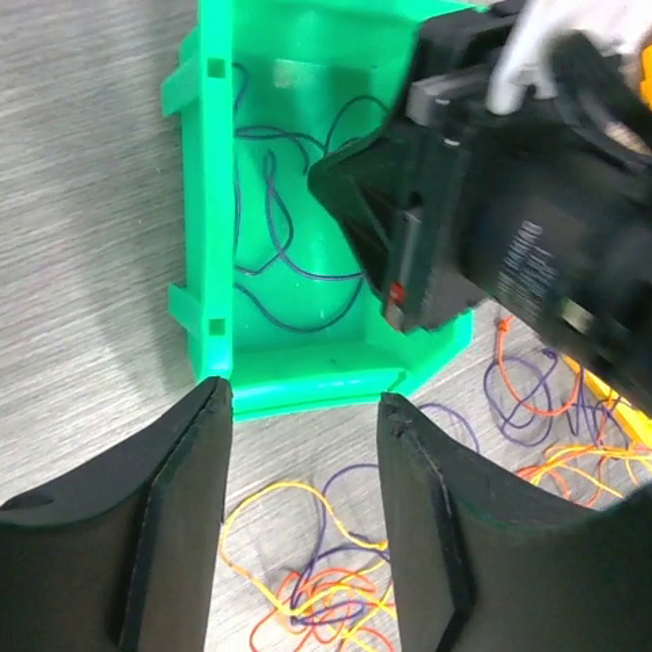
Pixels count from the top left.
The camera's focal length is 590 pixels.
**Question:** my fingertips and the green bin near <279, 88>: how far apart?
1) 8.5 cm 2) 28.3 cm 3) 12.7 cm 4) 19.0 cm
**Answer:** 4

